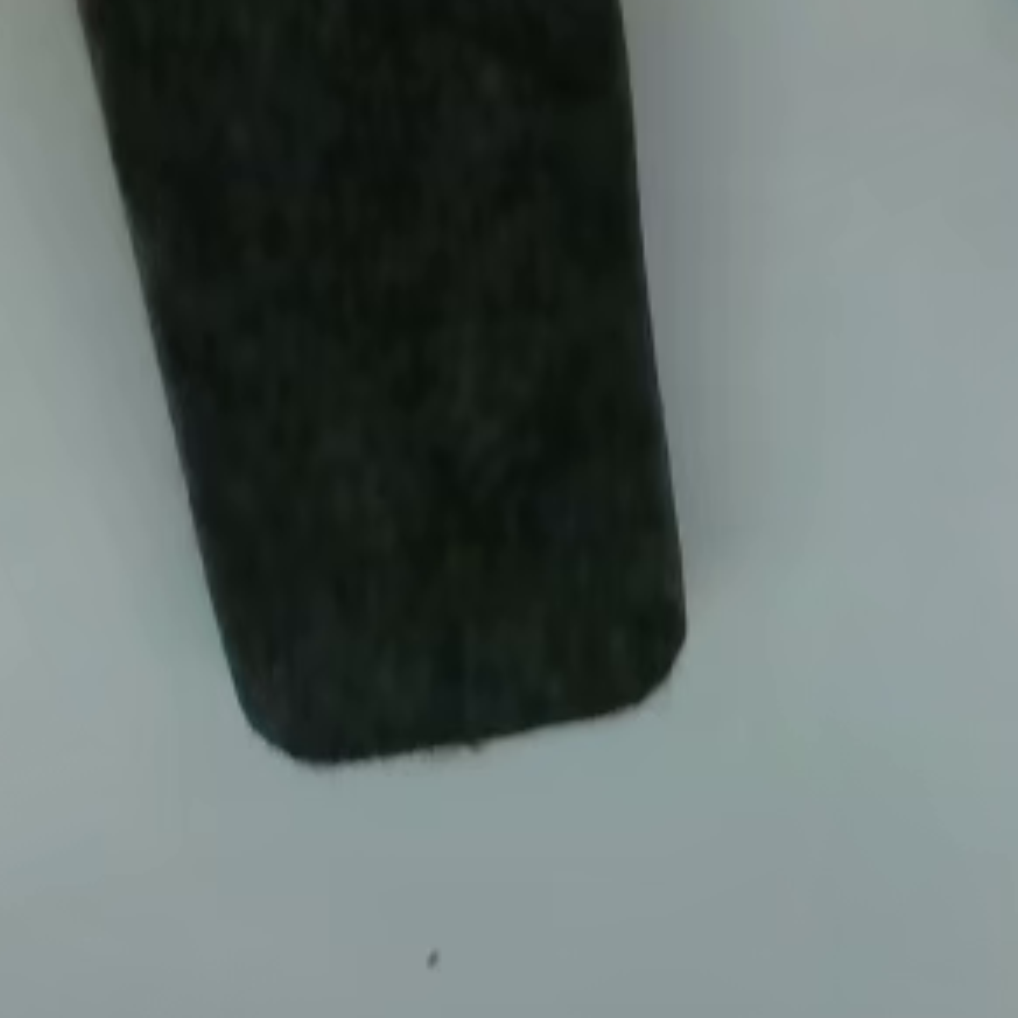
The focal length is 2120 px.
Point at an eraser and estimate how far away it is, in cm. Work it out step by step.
Pixel: (379, 281)
Endpoints: (147, 300), (641, 241)
Size in pixels = √((641 - 147)² + (300 - 241)²) = 498 px
True size ≈ 4.8 cm
Depth = focal length · true size / size in pixels = 2120 · 4.8 / 498 = 20.4 cm
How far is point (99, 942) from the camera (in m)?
0.26
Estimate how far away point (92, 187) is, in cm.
21.7
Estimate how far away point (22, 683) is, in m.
0.24
